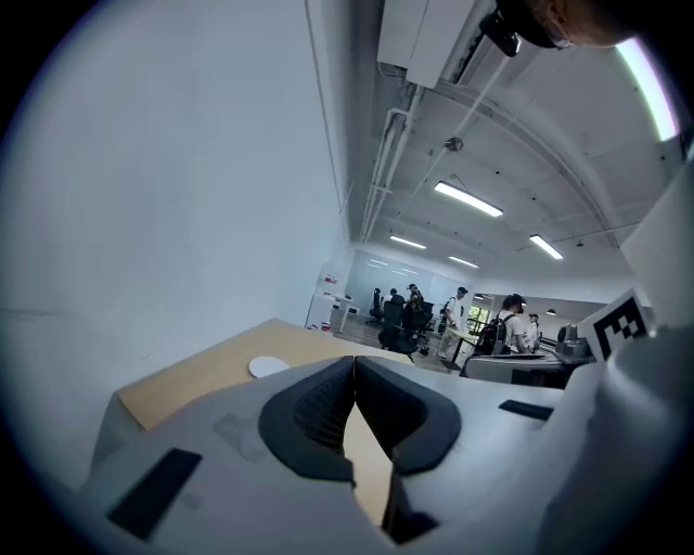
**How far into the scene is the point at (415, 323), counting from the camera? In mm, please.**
2487

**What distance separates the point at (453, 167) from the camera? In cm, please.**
190.4

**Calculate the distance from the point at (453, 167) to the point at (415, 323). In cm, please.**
249.1

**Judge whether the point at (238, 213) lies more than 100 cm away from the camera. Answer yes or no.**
No

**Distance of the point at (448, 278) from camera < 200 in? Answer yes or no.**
Yes

